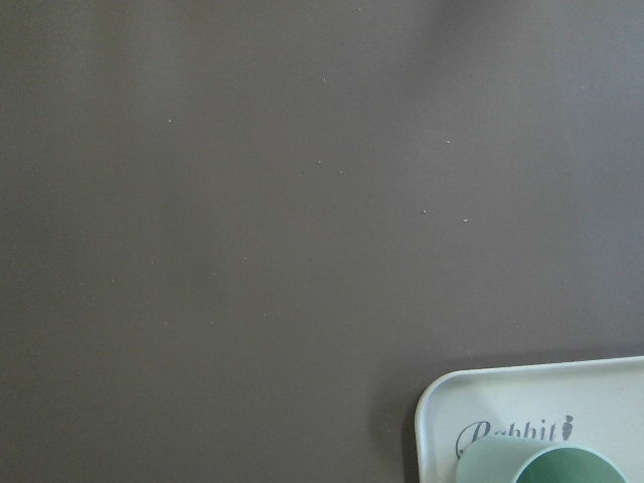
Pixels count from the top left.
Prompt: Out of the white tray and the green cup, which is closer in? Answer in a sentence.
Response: The green cup sits closer.

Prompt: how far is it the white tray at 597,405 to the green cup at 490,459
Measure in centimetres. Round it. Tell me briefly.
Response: About 11 cm apart.

